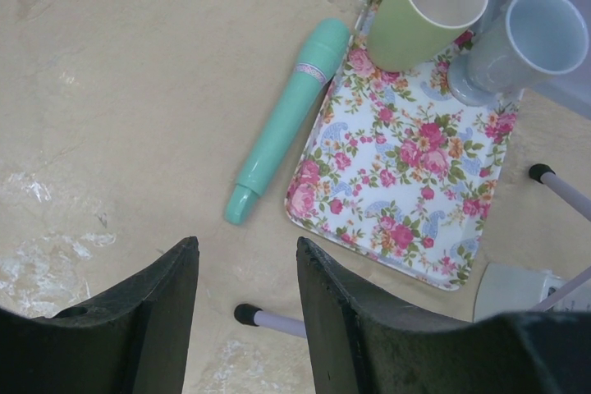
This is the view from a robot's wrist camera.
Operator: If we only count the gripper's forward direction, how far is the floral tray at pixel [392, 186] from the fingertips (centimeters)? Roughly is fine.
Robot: About 20 centimeters along the axis.
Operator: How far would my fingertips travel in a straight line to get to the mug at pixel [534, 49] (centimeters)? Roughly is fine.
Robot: I'd put it at 41 centimeters.
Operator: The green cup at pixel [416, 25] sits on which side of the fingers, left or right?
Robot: Right for the green cup at pixel [416, 25].
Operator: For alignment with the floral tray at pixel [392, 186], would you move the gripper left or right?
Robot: Pretty sure it's right.
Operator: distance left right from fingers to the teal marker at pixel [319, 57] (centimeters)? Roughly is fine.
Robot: Approximately 7 centimeters right.
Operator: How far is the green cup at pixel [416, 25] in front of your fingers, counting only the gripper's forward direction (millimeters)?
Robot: 247 millimeters forward.
